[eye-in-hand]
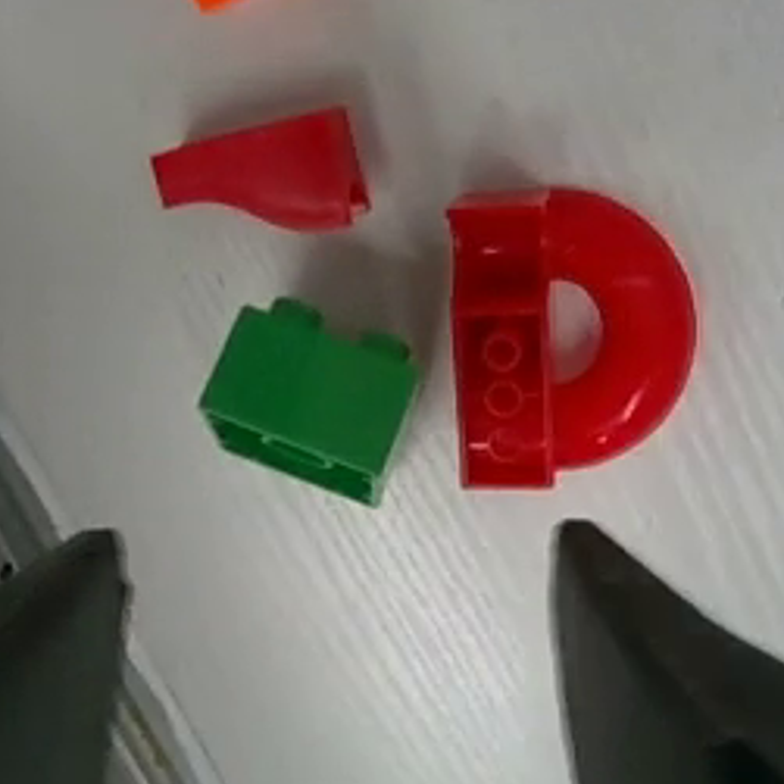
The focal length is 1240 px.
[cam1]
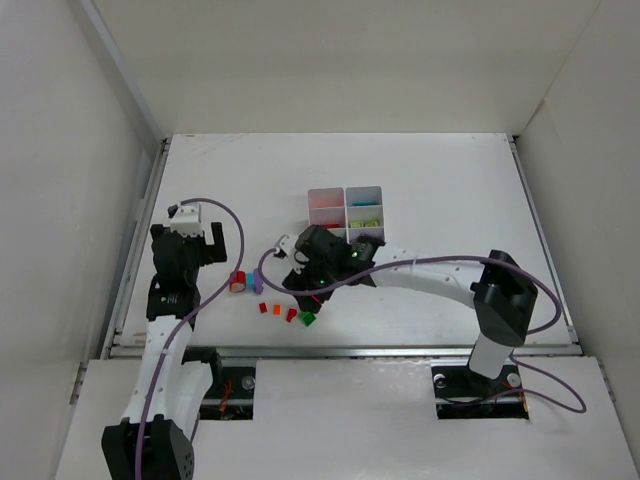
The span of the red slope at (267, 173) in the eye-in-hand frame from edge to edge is 1.6 cm.
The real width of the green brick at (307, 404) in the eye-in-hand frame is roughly 3.2 cm.
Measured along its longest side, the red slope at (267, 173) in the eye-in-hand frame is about 3.4 cm.
